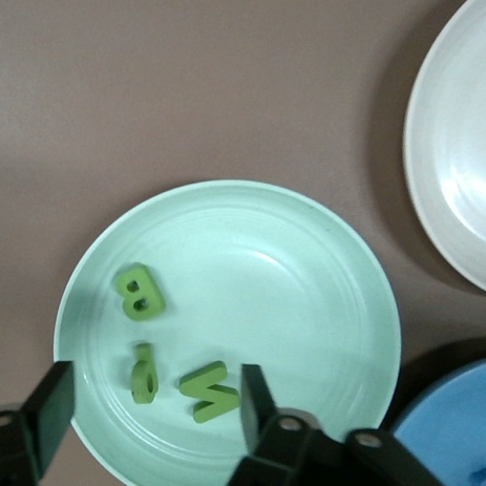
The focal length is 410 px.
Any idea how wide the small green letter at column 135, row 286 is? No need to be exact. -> Around 2 cm
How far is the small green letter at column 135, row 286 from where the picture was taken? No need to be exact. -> Around 24 cm
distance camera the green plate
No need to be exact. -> Around 25 cm
